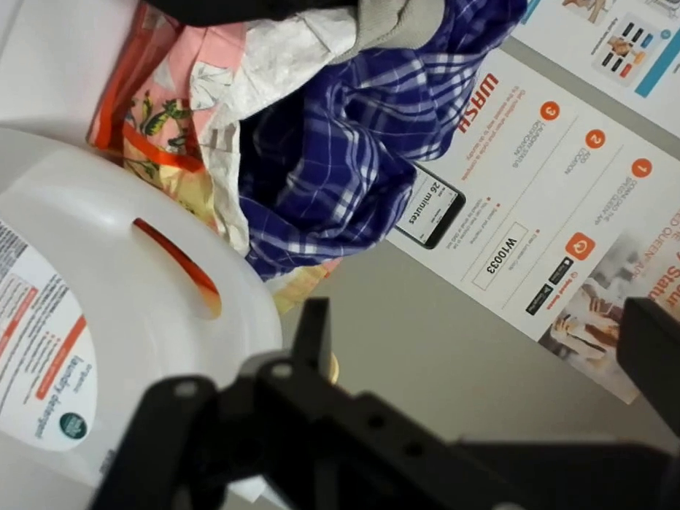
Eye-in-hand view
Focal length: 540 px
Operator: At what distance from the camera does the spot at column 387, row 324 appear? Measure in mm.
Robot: About 1065 millimeters.
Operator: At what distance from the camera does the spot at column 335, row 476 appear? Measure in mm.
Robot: About 97 millimeters.
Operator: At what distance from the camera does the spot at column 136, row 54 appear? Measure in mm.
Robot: About 414 millimeters.
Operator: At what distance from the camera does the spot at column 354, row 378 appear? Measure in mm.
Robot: About 1097 millimeters.
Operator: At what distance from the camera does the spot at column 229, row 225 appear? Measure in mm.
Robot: About 450 millimeters.
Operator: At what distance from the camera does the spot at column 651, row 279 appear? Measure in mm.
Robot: About 924 millimeters.
